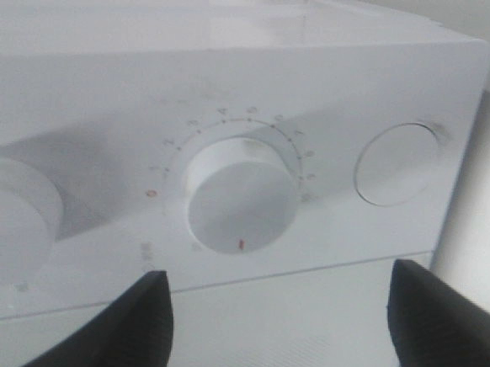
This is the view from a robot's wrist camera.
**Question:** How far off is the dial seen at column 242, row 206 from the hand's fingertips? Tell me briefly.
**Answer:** The dial seen at column 242, row 206 lies roughly 1.2 inches from the fingertips.

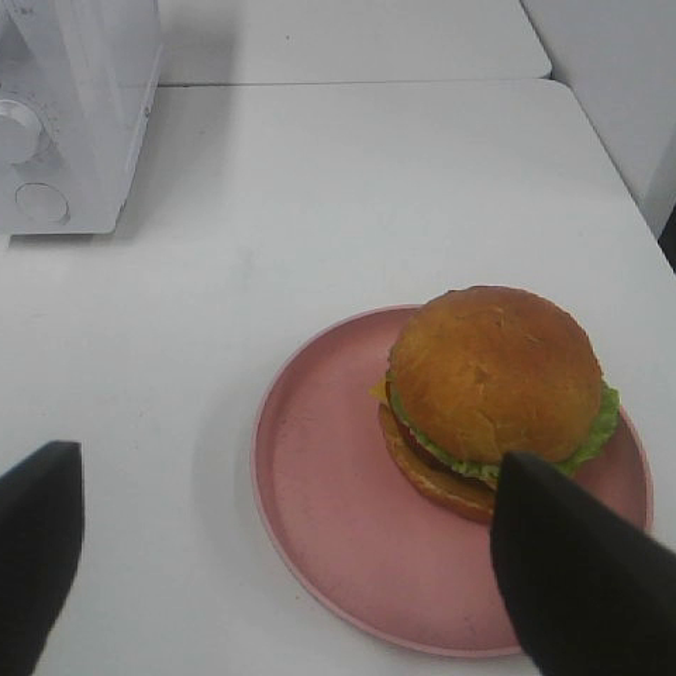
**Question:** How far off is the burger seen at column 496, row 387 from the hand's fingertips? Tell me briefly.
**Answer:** The burger seen at column 496, row 387 lies roughly 8.7 inches from the fingertips.

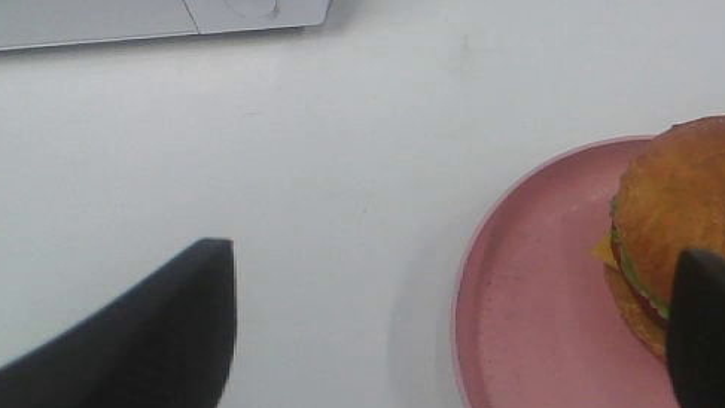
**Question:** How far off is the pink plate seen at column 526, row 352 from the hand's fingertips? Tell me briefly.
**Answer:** The pink plate seen at column 526, row 352 lies roughly 10.0 inches from the fingertips.

